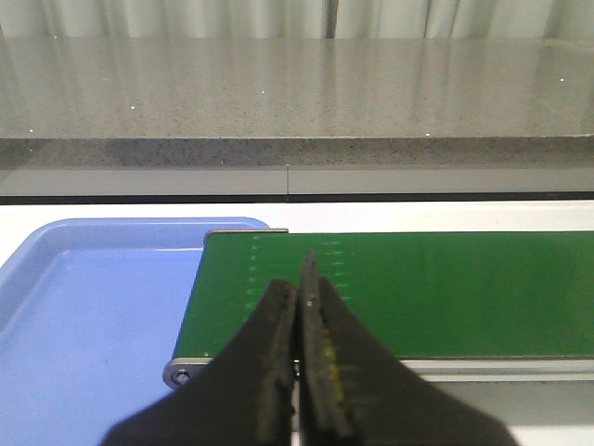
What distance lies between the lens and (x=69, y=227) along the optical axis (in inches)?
20.02

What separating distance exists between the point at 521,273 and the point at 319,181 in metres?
0.289

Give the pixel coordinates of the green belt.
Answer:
(399, 293)

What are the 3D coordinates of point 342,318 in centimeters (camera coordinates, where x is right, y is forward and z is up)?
(0.9, 9.3, -2.4)

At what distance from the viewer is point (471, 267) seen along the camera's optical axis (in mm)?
390

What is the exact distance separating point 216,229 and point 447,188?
33.7cm

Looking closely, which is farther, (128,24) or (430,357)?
(128,24)

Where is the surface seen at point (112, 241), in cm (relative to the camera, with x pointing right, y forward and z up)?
(-20.9, 51.6, -4.4)

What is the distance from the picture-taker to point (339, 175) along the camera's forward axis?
1.980 ft

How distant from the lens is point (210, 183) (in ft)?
1.989

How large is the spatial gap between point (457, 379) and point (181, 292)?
0.270m

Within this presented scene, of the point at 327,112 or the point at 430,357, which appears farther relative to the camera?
the point at 327,112

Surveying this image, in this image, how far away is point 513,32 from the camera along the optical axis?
3.561 ft

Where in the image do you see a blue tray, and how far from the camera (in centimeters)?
(83, 315), 43.1 centimeters

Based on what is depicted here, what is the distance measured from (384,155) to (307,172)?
102 millimetres

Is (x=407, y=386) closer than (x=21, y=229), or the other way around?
(x=407, y=386)

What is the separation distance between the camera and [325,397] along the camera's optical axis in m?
0.070

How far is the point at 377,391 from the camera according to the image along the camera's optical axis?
67 millimetres

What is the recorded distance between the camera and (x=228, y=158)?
58.3cm
